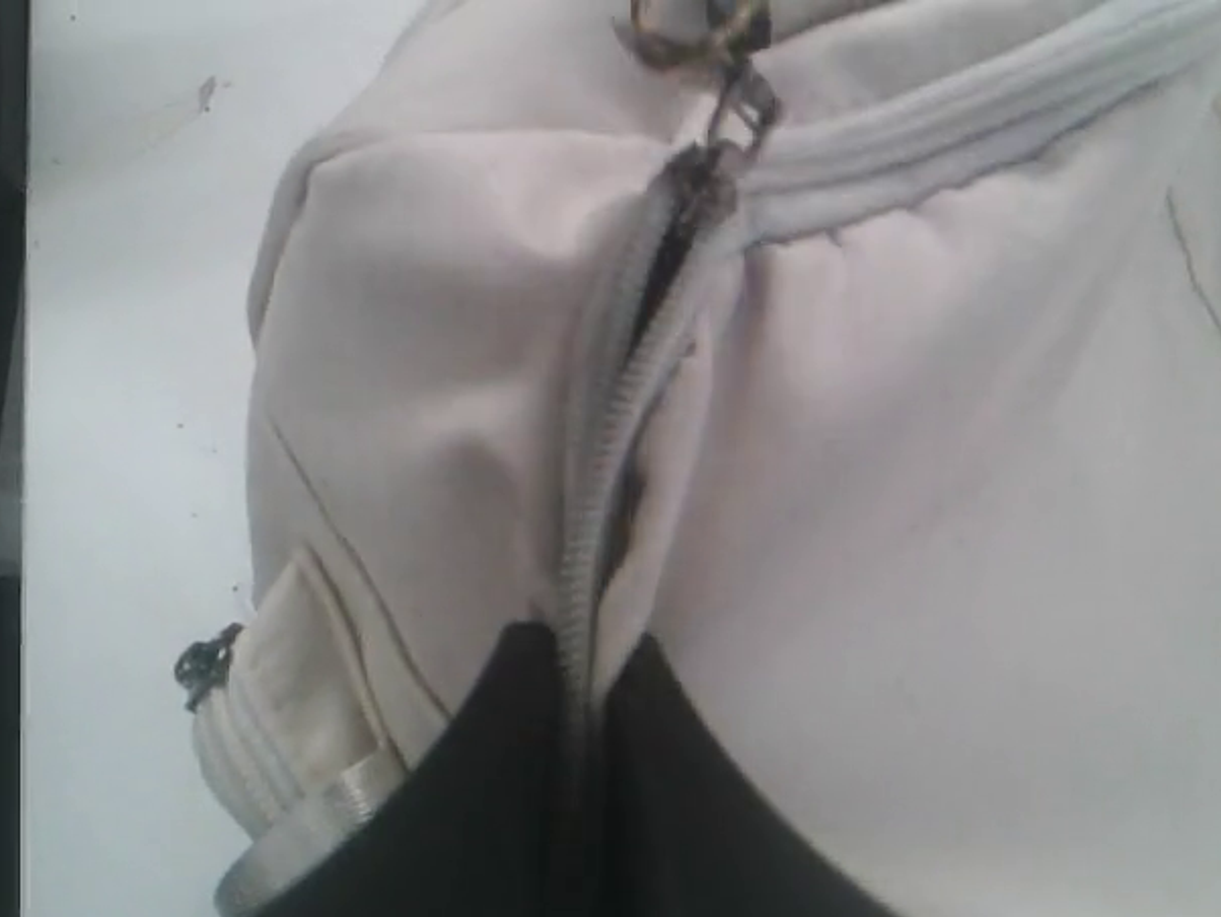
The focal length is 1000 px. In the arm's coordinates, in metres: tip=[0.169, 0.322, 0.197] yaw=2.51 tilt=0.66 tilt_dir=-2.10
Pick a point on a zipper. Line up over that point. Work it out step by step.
Zipper: pixel (623, 406)
Spot straight below the gripper: (612, 736)
Offset right in the image: about 0.006 m
Offset up in the image: about 0.034 m
Image right, in the arm's axes = (cos(yaw), sin(yaw)) = (cos(2.51), sin(2.51)) = (-0.807, 0.590)
Image up, in the arm's axes = (-sin(yaw), cos(yaw)) = (-0.590, -0.807)
Move = offset right * image right + offset up * image up = 0.006 * (-0.807, 0.590) + 0.034 * (-0.590, -0.807) = (-0.025, -0.024) m
Goal = tip + move = (0.169, 0.322) + (-0.025, -0.024) = (0.144, 0.298) m
Length of the move = sqrt((-0.025)^2 + (-0.024)^2) = 0.035 m
Lined up to begin with (within 0.02 m)? 0.035 >= 0.02, so no
